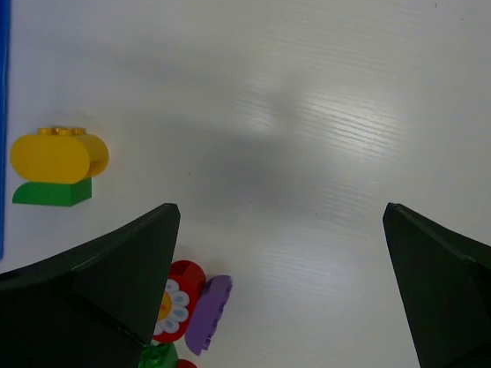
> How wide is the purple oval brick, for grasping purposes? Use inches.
Roughly 0.9 in
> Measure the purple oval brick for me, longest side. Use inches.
Roughly 2.6 in
